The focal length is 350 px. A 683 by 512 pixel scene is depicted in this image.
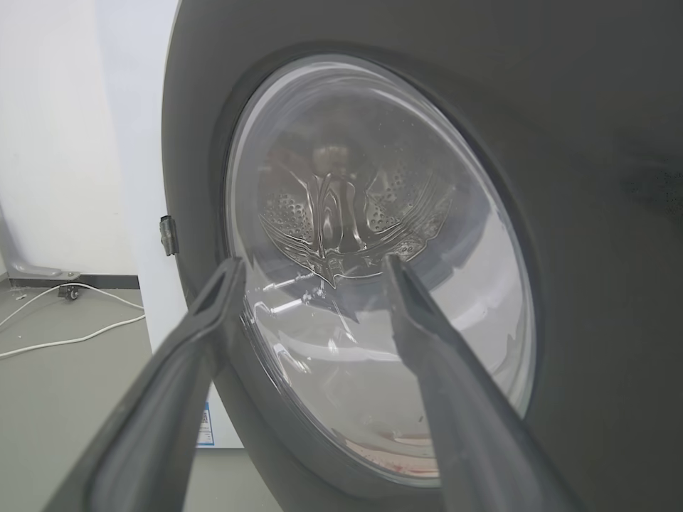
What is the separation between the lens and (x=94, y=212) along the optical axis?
999mm

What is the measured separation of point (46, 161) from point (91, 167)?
0.128 metres

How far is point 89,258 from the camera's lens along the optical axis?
106.1cm

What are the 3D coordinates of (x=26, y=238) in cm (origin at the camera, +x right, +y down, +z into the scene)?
(-98.1, -5.3, 101.1)

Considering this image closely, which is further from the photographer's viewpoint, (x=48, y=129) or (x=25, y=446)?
(x=48, y=129)

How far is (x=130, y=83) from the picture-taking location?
35.4 centimetres

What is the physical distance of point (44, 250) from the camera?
3.395 ft

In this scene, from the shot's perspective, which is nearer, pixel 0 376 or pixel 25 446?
pixel 25 446

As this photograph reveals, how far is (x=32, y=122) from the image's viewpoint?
0.873m

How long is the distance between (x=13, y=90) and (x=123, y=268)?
568 mm

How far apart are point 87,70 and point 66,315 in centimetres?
68.5

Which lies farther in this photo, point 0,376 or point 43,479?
point 0,376

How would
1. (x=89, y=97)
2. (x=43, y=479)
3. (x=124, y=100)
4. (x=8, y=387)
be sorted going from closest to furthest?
(x=124, y=100) < (x=43, y=479) < (x=8, y=387) < (x=89, y=97)

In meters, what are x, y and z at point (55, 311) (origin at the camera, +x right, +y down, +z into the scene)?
(-0.846, 0.167, 0.975)

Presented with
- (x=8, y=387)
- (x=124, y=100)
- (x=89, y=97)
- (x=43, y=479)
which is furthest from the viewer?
(x=89, y=97)

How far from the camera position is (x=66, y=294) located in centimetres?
103.2

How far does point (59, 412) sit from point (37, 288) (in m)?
0.591

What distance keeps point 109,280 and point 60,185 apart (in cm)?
32.7

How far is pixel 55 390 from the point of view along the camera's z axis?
0.731m

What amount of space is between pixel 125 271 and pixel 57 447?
1.941 feet

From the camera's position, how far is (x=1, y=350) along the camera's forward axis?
0.820m

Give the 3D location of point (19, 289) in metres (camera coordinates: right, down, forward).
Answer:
(-1.046, 0.112, 1.055)

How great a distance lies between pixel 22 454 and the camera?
595mm
